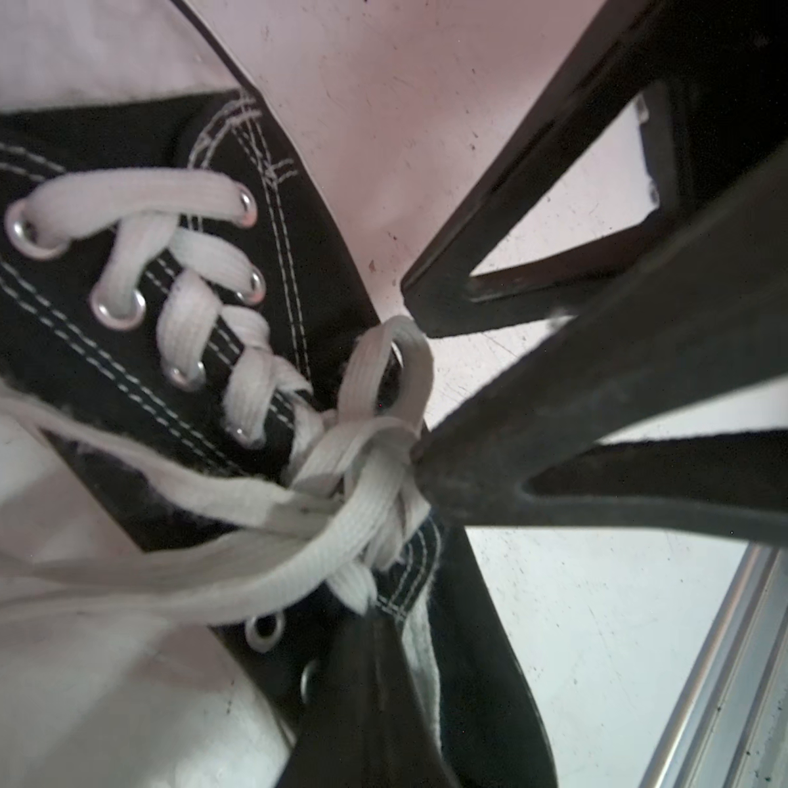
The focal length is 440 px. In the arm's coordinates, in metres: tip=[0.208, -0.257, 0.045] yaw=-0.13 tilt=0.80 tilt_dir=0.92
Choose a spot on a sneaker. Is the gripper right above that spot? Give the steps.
Sneaker: pixel (121, 247)
Spot straight below the gripper: (309, 599)
Gap right in the picture ≈ -0.053 m
Gap up in the picture ≈ 0.072 m
Picture right, in the arm's axes = (cos(yaw), sin(yaw)) = (cos(-0.13), sin(-0.13)) = (0.992, -0.130)
Picture up, in the arm's axes = (-sin(yaw), cos(yaw)) = (0.130, 0.992)
Move = gap right · picture right + gap up · picture up = -0.053 · (0.992, -0.130) + 0.072 · (0.130, 0.992) = (-0.043, 0.078) m
Target = tip + move = (0.208, -0.257) + (-0.043, 0.078) = (0.165, -0.179) m
Distance to move = √((-0.043)² + 0.078²) = 0.089 m
Lined up (within 0.02 m)? 0.089 ≥ 0.02, so no
